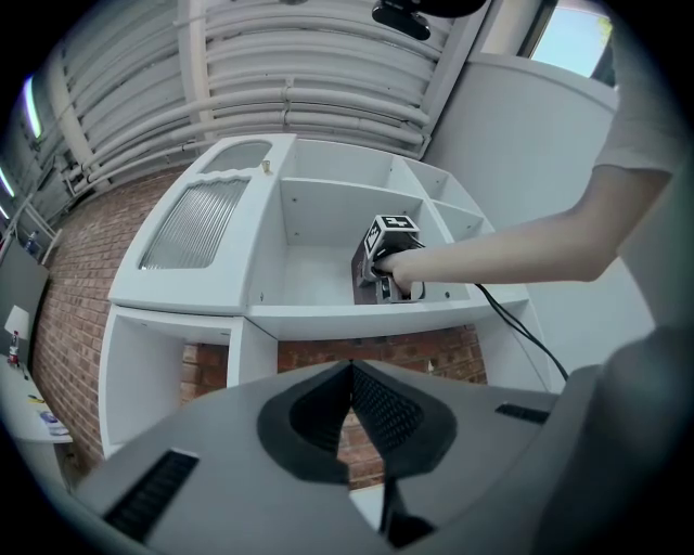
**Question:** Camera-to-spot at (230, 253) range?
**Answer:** 20.4 centimetres

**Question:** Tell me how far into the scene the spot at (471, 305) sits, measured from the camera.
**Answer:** 27.0 centimetres

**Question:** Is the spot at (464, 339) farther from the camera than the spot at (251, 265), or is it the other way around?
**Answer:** the spot at (464, 339)

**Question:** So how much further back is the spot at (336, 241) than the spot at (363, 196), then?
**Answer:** 13.9 centimetres

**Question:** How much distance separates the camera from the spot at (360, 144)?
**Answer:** 99.9 centimetres

